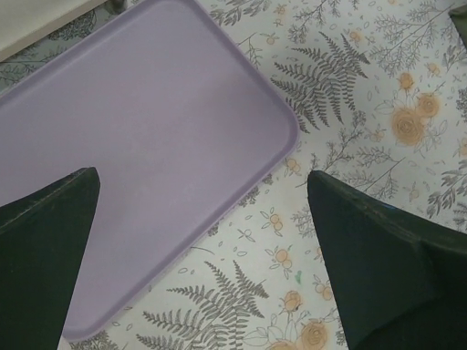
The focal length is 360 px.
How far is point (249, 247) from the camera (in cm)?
35.3
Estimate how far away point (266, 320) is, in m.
0.342
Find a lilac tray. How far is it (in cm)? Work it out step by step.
Location: (122, 140)
Endpoints: (37, 69), (195, 241)
Apparent size = √((195 − 37)² + (241 − 69)²) = 234 px
Physical size ≈ 22.3 cm
Distance = focal length × physical size ÷ apparent size = 360 × 22.3 ÷ 234 = 34.3 cm
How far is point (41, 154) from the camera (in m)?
0.332
